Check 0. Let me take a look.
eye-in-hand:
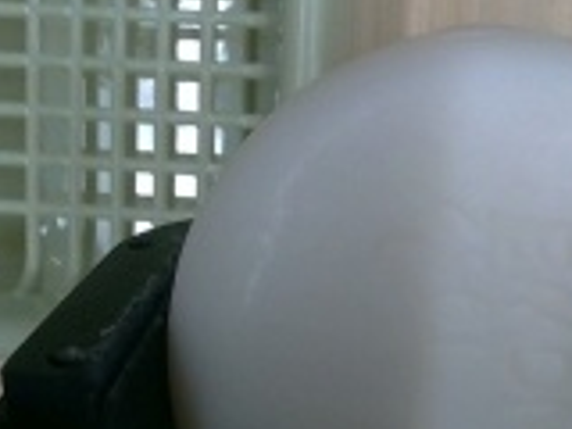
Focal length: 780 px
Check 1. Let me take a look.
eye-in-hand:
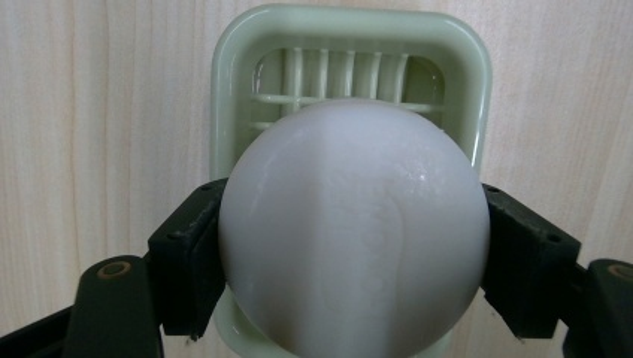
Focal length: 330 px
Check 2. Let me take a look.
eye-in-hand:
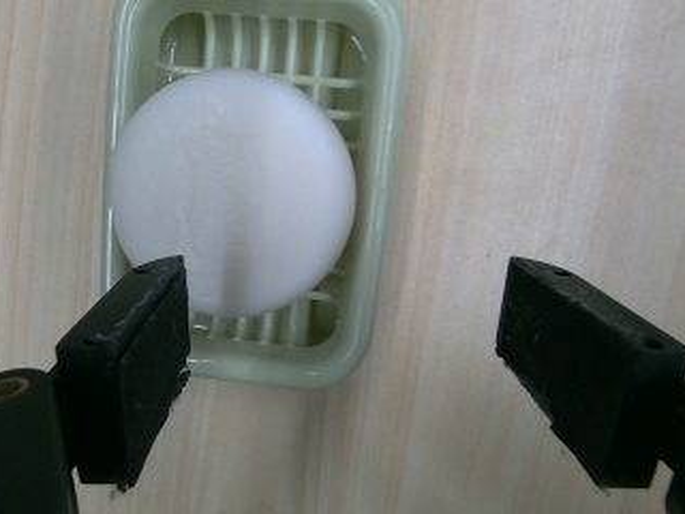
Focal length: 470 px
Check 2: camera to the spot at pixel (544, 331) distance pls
9 cm
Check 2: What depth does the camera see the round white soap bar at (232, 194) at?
11 cm
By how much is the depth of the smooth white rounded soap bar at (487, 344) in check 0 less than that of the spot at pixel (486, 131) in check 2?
10 cm
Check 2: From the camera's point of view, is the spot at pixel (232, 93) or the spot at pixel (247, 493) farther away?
The spot at pixel (247, 493)
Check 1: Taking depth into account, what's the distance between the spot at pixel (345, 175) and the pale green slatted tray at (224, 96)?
6 cm
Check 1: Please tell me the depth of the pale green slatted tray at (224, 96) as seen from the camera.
10 cm
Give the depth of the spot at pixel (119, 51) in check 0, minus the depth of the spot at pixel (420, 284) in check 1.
9 cm
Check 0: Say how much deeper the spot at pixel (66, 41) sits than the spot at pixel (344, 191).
9 cm
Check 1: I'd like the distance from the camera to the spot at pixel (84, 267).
15 cm
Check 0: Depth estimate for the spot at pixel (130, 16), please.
16 cm
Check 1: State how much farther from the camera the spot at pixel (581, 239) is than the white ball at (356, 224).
7 cm
